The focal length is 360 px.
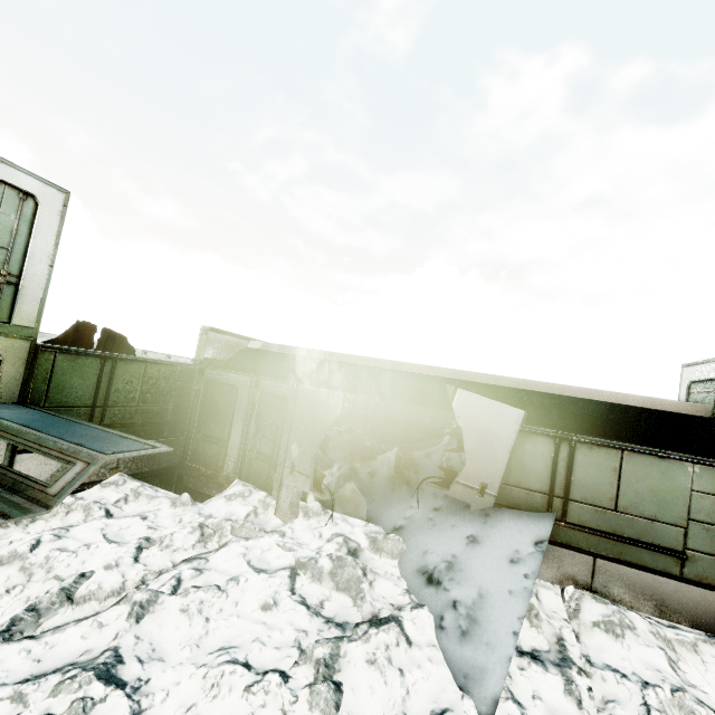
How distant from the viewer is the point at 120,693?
131 inches

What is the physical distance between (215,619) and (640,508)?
636 cm

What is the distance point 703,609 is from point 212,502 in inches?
323

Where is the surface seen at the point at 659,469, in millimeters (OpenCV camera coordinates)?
(4722, 1754, 5586)

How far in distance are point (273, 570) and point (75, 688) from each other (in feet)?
8.09

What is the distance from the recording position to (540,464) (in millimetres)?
6160

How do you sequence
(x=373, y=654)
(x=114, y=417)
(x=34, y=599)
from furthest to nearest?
(x=114, y=417)
(x=34, y=599)
(x=373, y=654)

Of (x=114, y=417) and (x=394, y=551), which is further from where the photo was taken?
(x=114, y=417)

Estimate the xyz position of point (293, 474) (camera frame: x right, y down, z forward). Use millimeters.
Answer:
(-1228, 2231, 6832)

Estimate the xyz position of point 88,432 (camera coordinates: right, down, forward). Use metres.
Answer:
(-3.64, 1.02, 4.84)

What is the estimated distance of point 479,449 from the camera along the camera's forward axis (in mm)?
6398

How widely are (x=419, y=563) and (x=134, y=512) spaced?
5217 millimetres

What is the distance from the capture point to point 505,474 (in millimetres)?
6328

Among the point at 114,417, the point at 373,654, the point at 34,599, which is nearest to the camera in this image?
the point at 373,654

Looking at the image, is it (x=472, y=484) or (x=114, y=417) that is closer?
(x=472, y=484)

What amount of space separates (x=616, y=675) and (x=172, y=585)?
218 inches

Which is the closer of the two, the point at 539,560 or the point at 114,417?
the point at 539,560

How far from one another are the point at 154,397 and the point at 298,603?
572 cm

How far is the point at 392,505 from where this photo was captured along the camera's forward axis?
294 inches

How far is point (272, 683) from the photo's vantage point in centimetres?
358

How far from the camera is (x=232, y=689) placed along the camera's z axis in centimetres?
354

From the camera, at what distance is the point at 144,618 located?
4234mm

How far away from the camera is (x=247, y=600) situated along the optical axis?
15.5 feet
